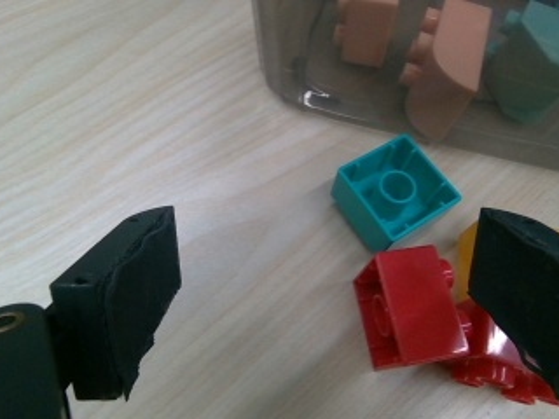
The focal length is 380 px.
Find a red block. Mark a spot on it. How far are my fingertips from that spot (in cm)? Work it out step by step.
Where the fingertips would meet: pixel (323, 235), depth: about 11.4 cm
Red block: pixel (404, 283), depth: about 10.9 cm
Forward = object depth - fingertip depth = 10.9 - 11.4 = -0.5 cm
Right of the fingertips: about 2.3 cm
Down from the fingertips: about 1.4 cm
Total distance = sqrt(forward^2 + right^2 + down^2) = sqrt((-0.5)^2 + 2.3^2 + 1.4^2) = 2.7 cm
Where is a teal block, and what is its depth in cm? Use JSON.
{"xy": [521, 61], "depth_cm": 13.0}
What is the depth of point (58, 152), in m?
0.157
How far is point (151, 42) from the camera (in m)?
0.186
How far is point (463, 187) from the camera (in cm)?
15.9
